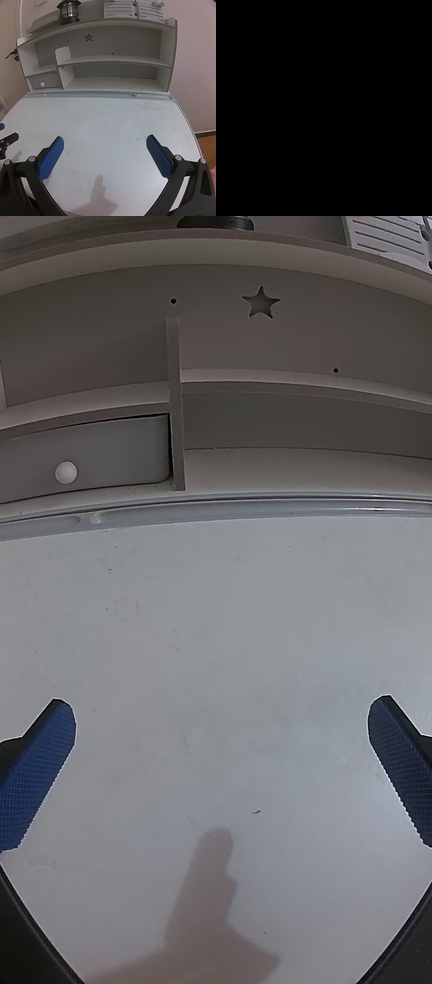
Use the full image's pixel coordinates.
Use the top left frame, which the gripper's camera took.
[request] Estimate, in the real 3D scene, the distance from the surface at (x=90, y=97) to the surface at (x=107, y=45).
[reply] My estimate is 27.7 centimeters.
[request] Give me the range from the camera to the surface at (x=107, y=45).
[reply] 44.0 centimeters or so.
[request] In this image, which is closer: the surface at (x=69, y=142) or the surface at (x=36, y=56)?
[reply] Should be the surface at (x=69, y=142).
